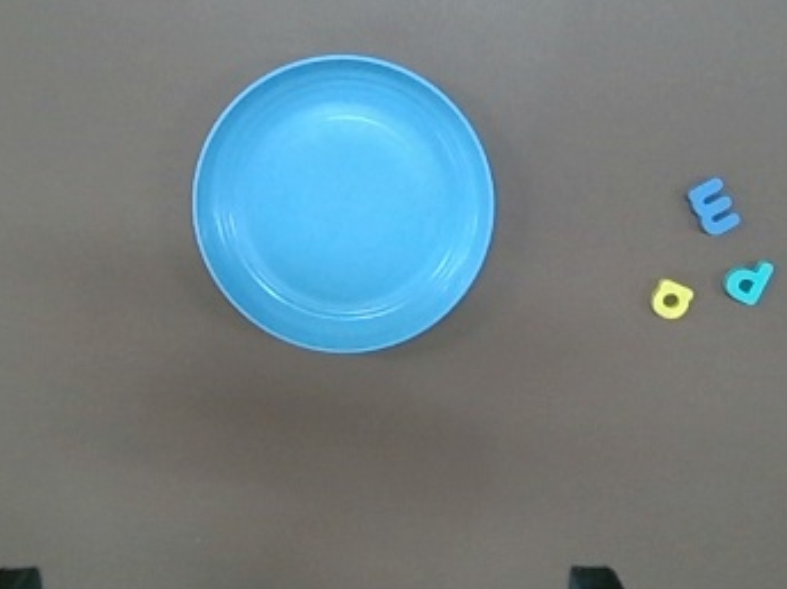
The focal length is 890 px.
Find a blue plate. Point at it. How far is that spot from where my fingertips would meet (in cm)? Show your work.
Where the fingertips would meet: pixel (309, 586), depth ~ 16.4 cm
Blue plate: pixel (345, 193), depth ~ 59.9 cm
Ahead = object depth - fingertip depth = 59.9 - 16.4 = 43.5 cm
Right of the fingertips ~ -0.3 cm
Down from the fingertips ~ -10.1 cm
Distance = sqrt(ahead**2 + right**2 + down**2) = sqrt(43.5**2 + (-0.3)**2 + (-10.1)**2) = 44.7 cm
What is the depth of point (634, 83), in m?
0.588
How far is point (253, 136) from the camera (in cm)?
58.8
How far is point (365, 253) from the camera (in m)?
0.605
